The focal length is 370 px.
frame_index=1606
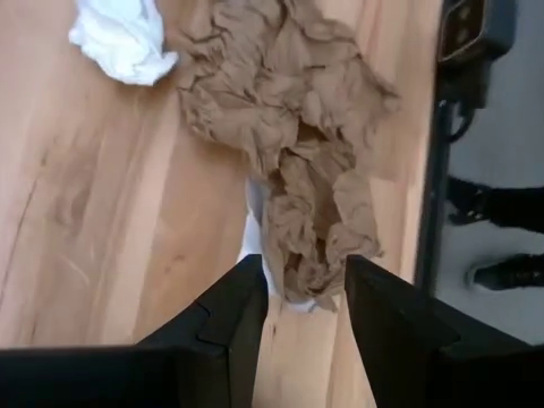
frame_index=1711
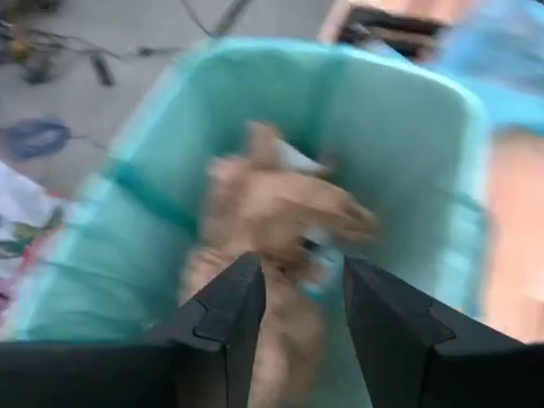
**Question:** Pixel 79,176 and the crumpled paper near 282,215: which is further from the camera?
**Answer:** pixel 79,176

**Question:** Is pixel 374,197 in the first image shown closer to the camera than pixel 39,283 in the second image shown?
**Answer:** Nope.

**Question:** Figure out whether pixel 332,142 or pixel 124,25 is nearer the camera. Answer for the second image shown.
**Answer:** pixel 332,142

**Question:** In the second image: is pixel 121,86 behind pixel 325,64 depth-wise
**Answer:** Yep.

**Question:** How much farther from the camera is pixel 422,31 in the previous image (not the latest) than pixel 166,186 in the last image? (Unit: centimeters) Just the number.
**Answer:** 7.0

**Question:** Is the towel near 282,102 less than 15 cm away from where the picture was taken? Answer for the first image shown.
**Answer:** Nope.

